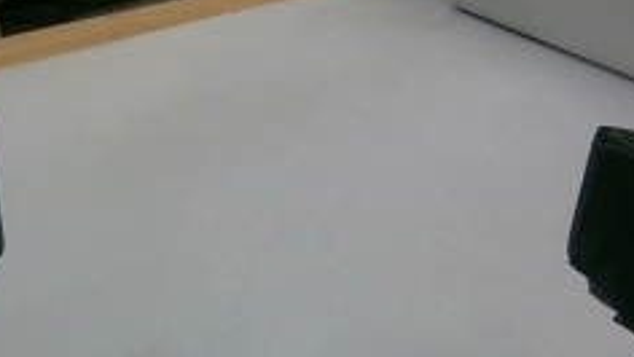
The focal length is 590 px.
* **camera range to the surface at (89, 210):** 27.3cm
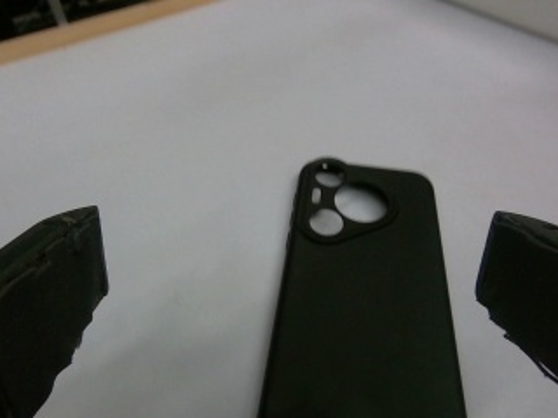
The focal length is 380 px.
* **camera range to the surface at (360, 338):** 16.4cm
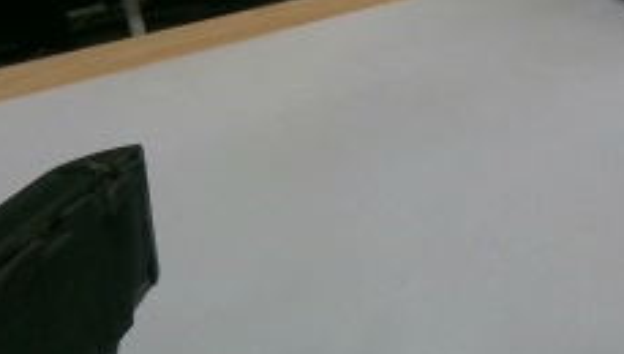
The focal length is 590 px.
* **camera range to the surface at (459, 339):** 21.6cm
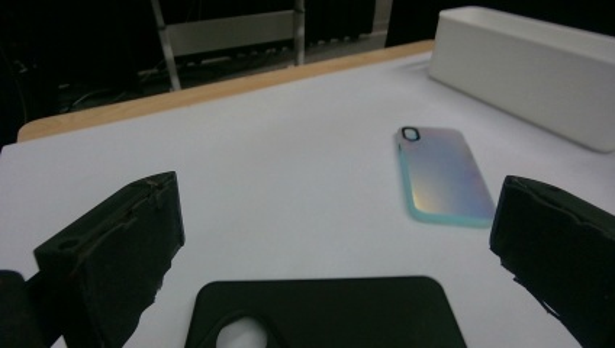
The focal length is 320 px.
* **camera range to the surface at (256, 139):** 36.0cm
